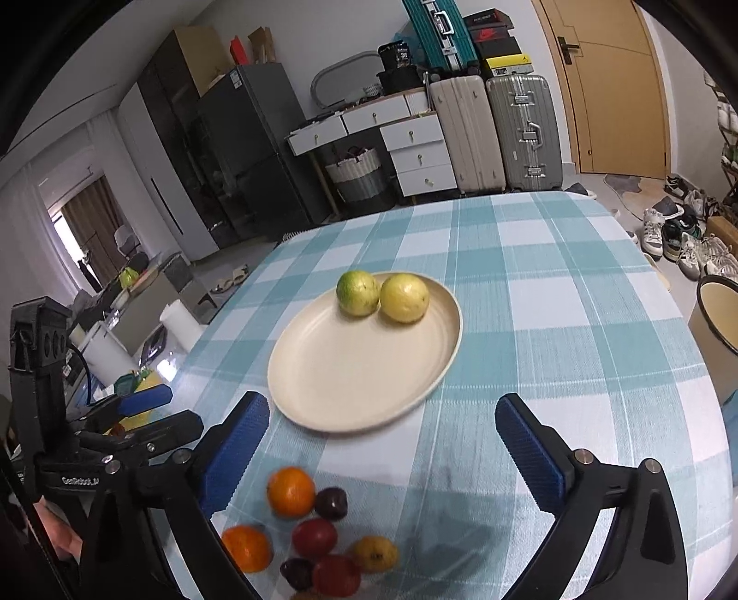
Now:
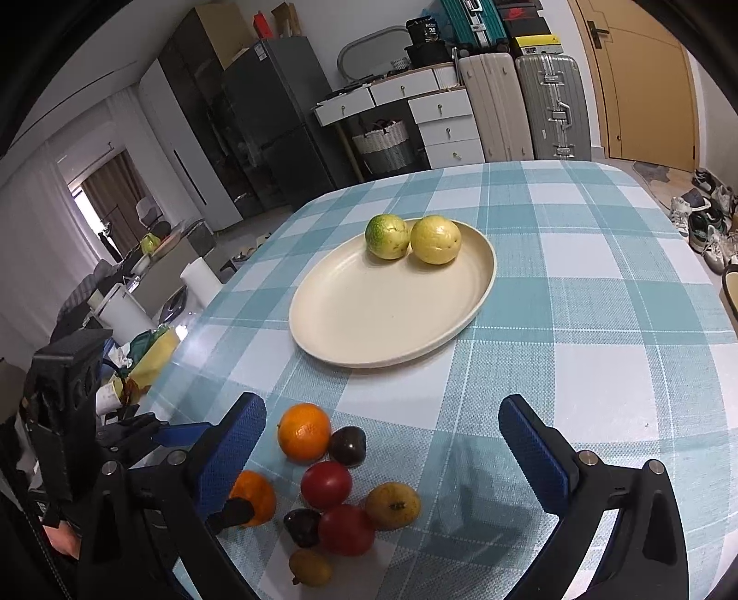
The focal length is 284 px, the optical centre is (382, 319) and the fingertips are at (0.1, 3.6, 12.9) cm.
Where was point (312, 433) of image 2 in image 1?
[298, 492]
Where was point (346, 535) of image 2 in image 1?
[336, 579]
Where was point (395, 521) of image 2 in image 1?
[376, 568]
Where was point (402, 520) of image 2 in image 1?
[383, 567]
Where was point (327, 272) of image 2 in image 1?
[301, 328]
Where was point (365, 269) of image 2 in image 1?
[337, 326]
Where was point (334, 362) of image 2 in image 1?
[311, 427]
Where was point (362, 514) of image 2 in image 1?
[349, 562]
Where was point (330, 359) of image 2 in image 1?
[307, 423]
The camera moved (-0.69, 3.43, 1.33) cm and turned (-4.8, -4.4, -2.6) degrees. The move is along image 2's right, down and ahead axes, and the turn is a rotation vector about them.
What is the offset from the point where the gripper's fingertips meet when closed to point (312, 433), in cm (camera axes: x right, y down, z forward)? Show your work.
Same point in image 1: (298, 492)
Lens distortion: too large to triangulate
Depth by eye ≈ 16.8 cm
Right of the camera ≈ -4.5 cm
Down from the camera ≈ 7.3 cm
From the fingertips = (right, down, depth) - fingertips = (-4.5, 7.3, 16.8) - (0.1, 3.6, 12.9) = (-4.6, 3.7, 3.9) cm
Between the fingers? no
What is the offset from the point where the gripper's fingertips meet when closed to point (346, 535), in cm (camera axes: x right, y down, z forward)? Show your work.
Same point in image 1: (336, 579)
Lens distortion: too large to triangulate
Depth by eye ≈ 11.6 cm
Right of the camera ≈ -1.9 cm
Down from the camera ≈ 11.3 cm
From the fingertips = (right, down, depth) - fingertips = (-1.9, 11.3, 11.6) - (0.1, 3.6, 12.9) = (-2.0, 7.7, -1.3) cm
Between the fingers? no
